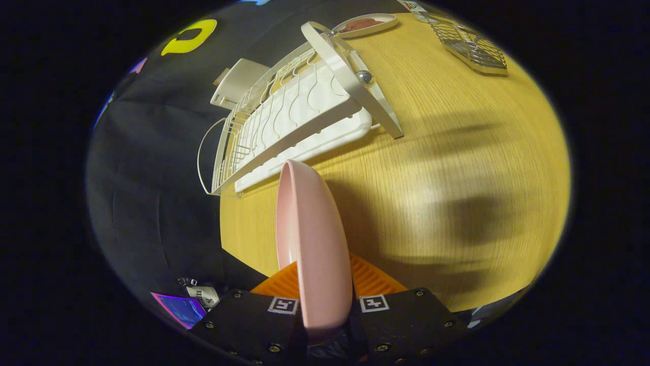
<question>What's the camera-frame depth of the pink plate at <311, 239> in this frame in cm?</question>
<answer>Approximately 7.8cm.</answer>
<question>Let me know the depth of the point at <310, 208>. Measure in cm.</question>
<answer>Around 9.0cm.</answer>
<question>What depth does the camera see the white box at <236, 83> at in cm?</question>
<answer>The white box at <236, 83> sits about 30.7cm away.</answer>
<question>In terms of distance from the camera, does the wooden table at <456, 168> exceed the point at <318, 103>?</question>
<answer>No</answer>
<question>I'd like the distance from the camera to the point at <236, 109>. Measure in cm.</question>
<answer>Looks like 35.0cm.</answer>
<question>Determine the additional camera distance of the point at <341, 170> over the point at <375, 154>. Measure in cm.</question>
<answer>Around 2.7cm, I think.</answer>
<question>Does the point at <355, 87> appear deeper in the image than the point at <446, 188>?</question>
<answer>No</answer>
